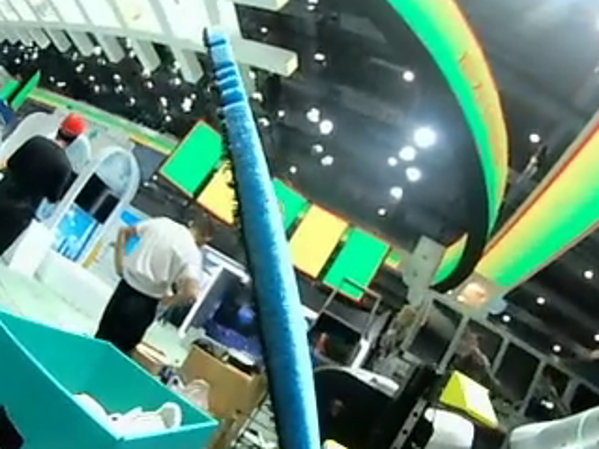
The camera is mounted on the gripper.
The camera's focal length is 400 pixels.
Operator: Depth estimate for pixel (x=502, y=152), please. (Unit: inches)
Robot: 181.3 in
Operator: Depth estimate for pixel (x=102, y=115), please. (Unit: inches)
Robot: 288.5 in
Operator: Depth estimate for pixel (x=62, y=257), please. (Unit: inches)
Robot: 215.6 in
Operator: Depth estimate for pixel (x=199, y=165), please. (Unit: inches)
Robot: 271.8 in
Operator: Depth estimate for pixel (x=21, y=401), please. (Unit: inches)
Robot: 14.6 in
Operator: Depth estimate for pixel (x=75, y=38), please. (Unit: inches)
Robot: 270.8 in
